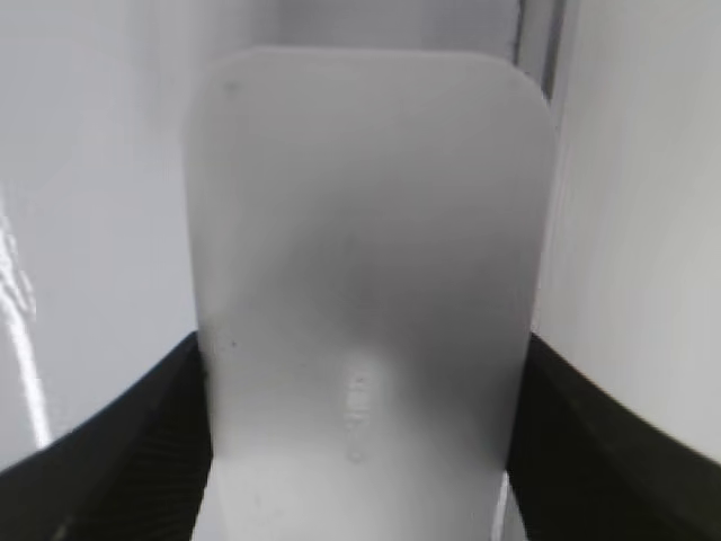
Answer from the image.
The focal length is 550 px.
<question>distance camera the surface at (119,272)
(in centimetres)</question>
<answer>21.2</answer>
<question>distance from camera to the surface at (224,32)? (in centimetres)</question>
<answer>18.9</answer>
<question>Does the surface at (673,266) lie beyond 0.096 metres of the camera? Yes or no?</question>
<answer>Yes</answer>
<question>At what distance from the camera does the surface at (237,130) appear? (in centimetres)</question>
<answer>8.6</answer>
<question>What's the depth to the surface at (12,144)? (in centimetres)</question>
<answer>19.8</answer>
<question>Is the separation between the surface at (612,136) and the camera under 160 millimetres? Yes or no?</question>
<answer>No</answer>
